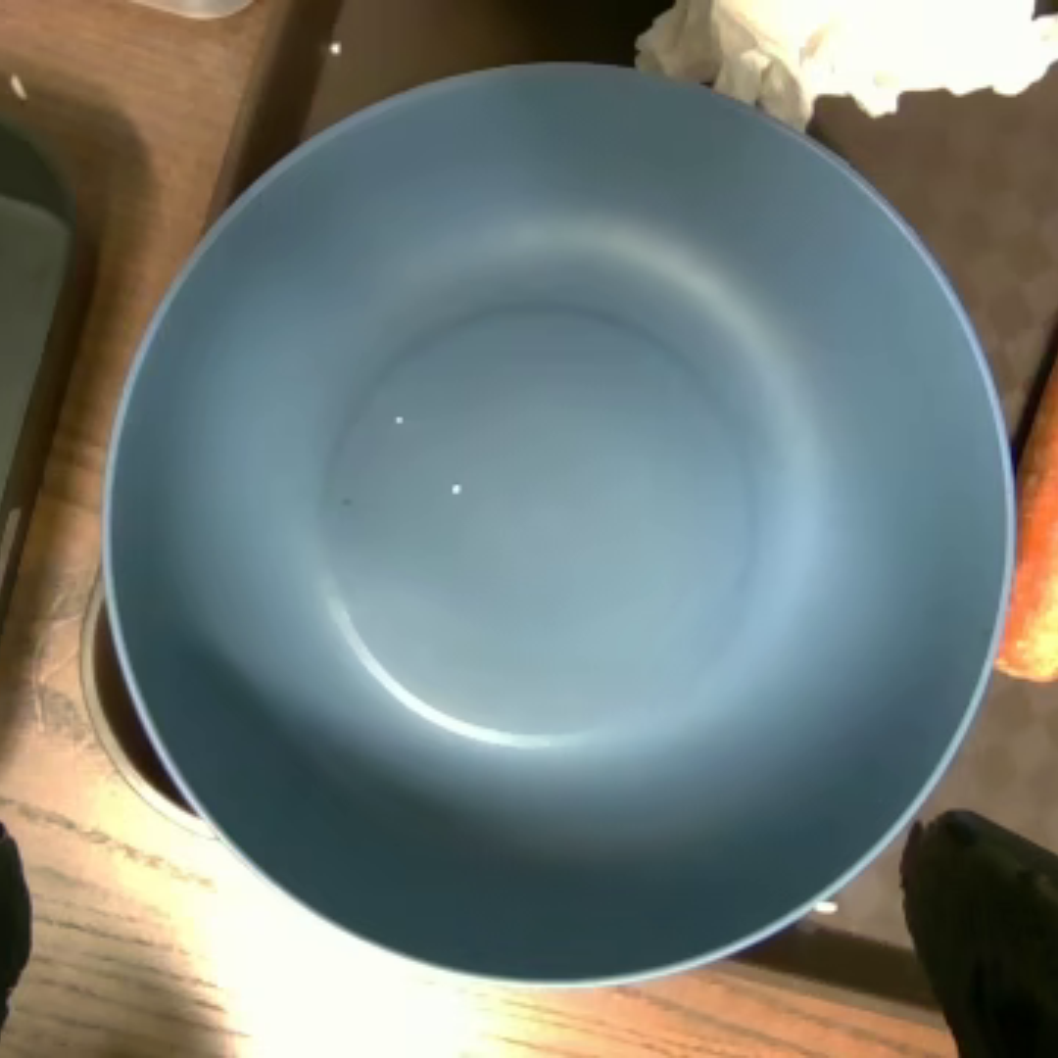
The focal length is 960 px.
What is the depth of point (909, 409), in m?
0.227
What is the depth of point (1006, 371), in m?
0.262
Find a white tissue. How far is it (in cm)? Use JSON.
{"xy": [783, 54], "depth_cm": 23.4}
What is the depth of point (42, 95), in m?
0.239
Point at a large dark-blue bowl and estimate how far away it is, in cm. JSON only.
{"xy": [559, 489], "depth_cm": 25.2}
